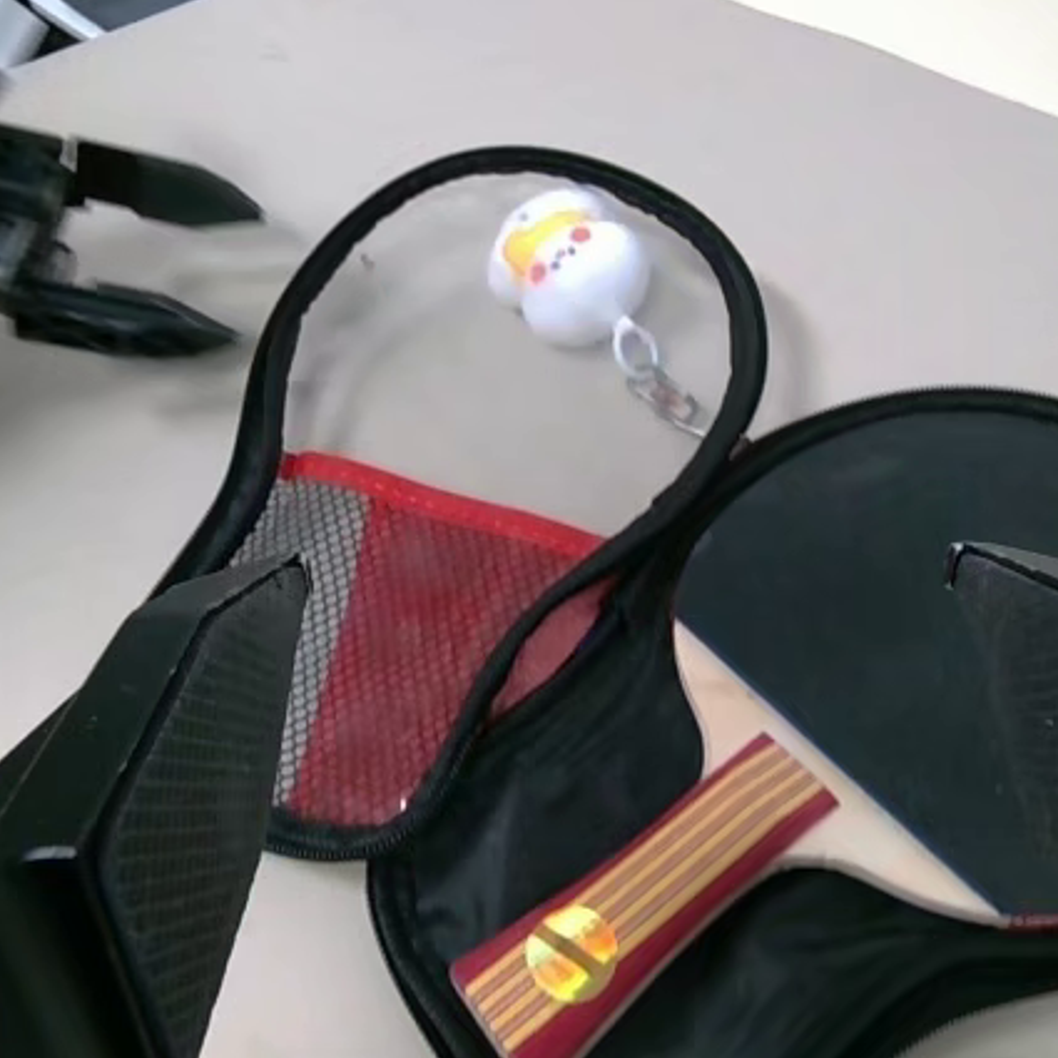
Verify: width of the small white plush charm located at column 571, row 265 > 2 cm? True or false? true
